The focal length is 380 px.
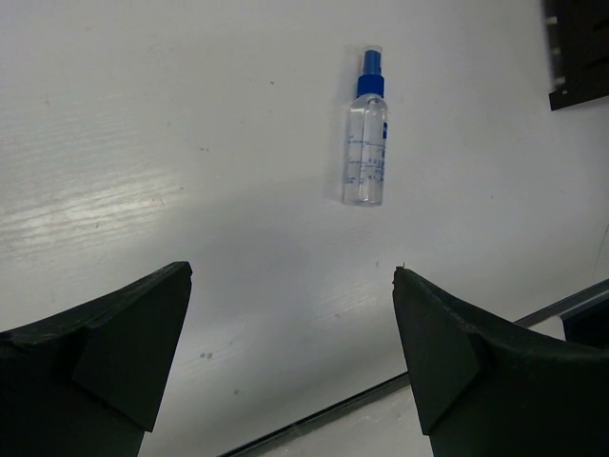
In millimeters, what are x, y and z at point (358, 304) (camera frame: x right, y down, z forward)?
(48, 64, 333)

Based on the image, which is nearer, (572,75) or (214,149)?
(214,149)

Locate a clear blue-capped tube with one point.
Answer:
(366,143)

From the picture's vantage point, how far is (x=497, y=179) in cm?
37.8

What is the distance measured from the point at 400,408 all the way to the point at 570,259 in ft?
0.850

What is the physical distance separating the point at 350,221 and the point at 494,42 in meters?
0.239

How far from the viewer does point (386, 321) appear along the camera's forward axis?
343mm

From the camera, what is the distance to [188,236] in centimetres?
28.3

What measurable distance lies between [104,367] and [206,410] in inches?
9.30

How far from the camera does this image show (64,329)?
3.13 inches

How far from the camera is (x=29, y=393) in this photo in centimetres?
6.3

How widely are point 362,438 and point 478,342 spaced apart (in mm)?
307

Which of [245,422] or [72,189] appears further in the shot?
[245,422]

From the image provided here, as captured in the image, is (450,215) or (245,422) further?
(450,215)

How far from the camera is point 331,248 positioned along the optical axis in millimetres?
322

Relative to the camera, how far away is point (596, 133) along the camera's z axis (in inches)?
16.63

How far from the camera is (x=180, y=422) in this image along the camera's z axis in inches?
11.31

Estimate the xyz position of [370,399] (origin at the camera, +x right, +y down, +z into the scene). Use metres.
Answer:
(0.060, 0.153, 0.340)
